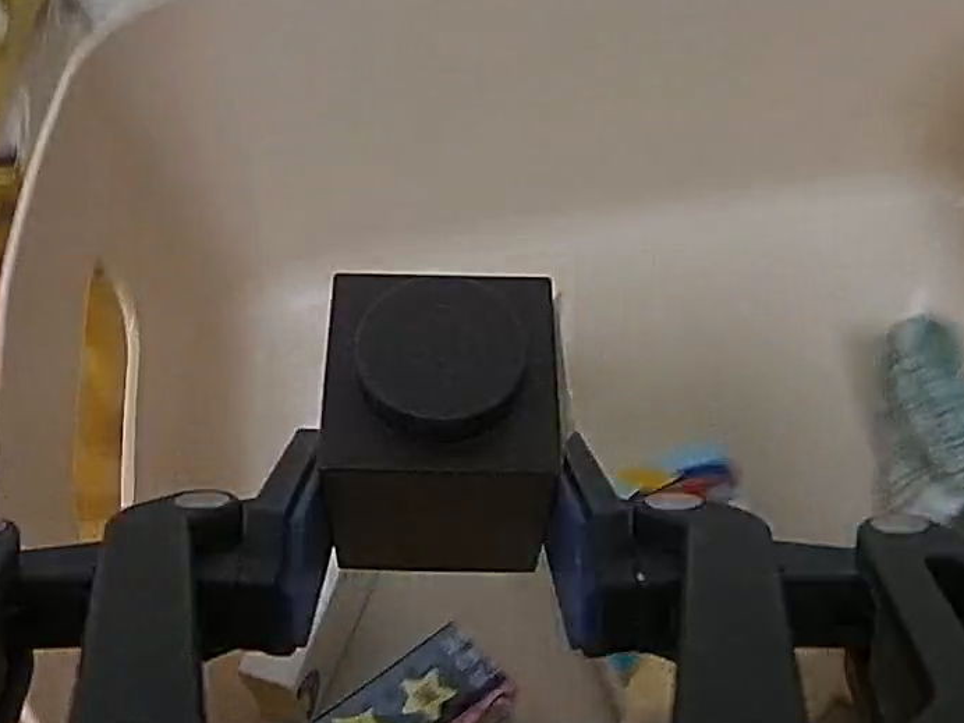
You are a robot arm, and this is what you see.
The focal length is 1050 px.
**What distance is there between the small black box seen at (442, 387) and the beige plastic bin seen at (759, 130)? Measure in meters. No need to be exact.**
Looks like 0.22 m.

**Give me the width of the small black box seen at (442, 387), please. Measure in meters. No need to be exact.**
Something like 0.03 m.

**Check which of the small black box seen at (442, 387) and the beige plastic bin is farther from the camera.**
The beige plastic bin is the farther one.

